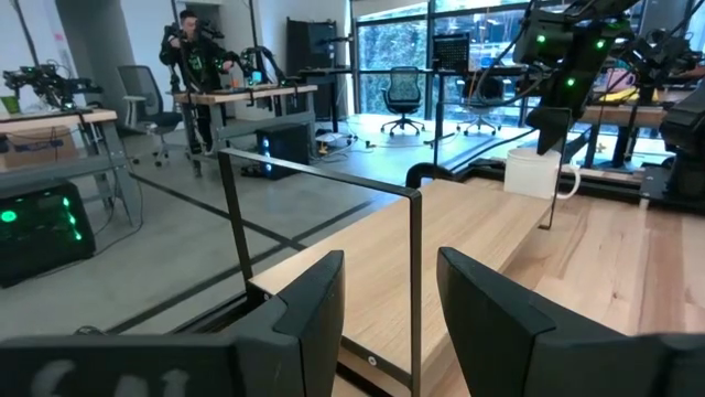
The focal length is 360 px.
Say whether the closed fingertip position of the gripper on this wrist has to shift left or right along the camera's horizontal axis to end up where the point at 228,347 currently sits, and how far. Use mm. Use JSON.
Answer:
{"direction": "left", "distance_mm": 23}

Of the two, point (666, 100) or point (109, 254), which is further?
point (109, 254)

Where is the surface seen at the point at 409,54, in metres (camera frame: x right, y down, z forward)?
(0.704, -1.940, 4.688)

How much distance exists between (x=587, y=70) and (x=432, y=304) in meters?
0.453

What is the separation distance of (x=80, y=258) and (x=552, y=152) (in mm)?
2759

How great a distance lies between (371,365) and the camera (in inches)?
10.89

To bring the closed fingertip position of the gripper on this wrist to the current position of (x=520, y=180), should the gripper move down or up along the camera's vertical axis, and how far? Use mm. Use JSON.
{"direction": "up", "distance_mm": 54}

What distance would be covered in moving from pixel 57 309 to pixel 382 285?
84.35 inches

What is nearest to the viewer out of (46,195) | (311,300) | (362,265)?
(311,300)

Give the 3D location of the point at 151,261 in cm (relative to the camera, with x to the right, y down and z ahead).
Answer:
(-125.3, 36.7, 217.2)

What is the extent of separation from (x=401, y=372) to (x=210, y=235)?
2.462 meters

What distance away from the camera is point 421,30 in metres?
4.511

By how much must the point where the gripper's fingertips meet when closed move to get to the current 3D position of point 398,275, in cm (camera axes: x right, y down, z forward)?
(3.2, 5.4, 24.5)

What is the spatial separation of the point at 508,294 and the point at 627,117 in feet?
6.284

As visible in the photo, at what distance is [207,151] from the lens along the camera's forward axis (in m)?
3.627

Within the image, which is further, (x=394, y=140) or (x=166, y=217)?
(x=394, y=140)

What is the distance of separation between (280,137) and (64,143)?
5.938 ft

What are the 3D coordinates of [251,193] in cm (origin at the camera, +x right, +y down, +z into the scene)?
(-94.2, -7.6, 323.0)

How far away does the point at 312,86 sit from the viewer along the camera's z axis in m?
3.437

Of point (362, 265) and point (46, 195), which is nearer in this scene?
point (362, 265)

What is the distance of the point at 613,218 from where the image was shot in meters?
0.565

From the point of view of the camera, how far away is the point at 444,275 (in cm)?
9.7

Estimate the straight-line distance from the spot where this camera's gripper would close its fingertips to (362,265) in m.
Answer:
0.270

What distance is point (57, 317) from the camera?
172.0 cm

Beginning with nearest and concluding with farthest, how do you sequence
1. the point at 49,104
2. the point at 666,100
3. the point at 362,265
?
the point at 362,265, the point at 666,100, the point at 49,104

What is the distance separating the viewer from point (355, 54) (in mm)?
5017

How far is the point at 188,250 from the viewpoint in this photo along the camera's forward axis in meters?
2.288
